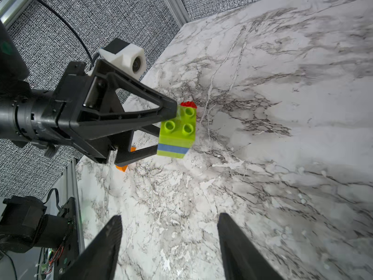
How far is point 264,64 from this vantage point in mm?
315

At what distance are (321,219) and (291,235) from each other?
0.03 meters

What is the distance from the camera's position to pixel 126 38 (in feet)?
1.91

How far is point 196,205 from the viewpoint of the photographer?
247 mm

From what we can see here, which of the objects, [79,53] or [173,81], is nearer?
[173,81]

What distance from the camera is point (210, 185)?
25.1 centimetres

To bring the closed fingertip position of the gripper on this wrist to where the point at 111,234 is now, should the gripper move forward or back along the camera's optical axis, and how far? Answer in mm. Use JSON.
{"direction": "back", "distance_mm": 19}

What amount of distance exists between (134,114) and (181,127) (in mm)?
43

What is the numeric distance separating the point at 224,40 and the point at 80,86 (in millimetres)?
423

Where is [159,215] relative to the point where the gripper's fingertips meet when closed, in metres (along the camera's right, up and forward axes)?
(-0.037, -0.074, 0.176)

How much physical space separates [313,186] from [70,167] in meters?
0.72

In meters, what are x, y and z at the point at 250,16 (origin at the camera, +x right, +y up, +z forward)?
(0.162, 0.296, 0.419)

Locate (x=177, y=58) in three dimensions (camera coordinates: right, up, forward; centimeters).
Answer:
(-3.3, 26.6, 54.0)

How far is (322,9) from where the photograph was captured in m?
0.30

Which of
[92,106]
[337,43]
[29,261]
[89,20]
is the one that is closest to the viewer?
[92,106]

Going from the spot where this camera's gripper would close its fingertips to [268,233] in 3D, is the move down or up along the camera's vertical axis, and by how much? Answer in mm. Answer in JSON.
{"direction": "down", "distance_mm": 48}

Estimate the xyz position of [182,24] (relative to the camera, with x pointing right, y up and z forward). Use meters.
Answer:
(-0.020, 0.473, 0.675)

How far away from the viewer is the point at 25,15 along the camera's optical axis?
40.0 cm

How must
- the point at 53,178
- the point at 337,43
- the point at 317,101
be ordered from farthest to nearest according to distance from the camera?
the point at 53,178 > the point at 337,43 > the point at 317,101

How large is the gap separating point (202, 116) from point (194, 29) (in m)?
0.42

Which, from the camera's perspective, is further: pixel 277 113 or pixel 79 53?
pixel 79 53

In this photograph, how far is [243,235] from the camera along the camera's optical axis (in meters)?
0.08

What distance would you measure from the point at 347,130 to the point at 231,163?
0.435 feet

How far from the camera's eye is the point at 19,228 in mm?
274

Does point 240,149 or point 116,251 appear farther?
point 240,149

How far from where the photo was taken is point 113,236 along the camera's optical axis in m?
0.08

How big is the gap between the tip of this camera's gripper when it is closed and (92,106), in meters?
0.10
